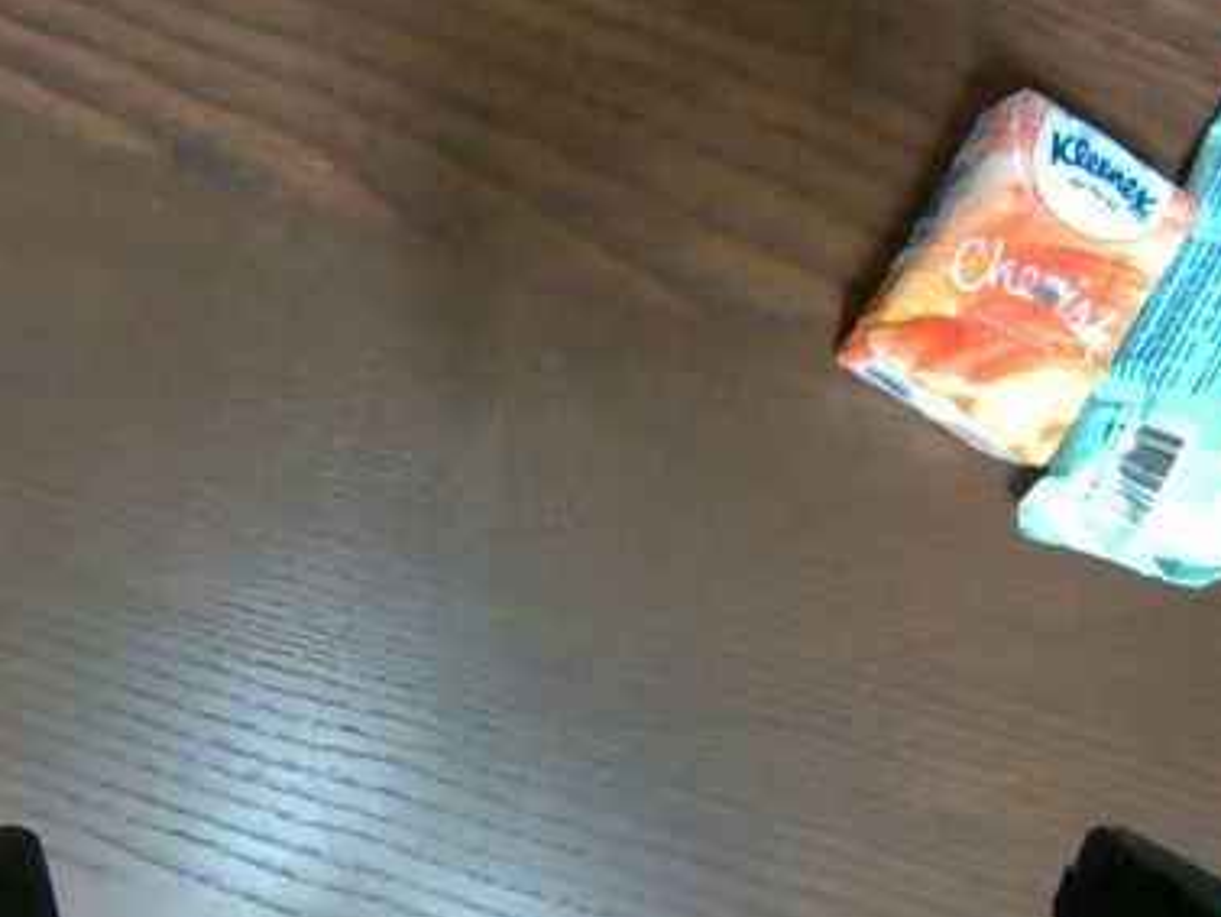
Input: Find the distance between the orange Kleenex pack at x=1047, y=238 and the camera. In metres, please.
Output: About 0.240 metres from the camera.
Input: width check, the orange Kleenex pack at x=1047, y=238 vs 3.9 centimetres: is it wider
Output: Yes
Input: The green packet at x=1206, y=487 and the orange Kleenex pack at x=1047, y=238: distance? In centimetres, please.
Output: Estimated: 7.1 centimetres.
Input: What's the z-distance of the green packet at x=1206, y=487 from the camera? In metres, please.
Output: It's roughly 0.248 metres from the lens.
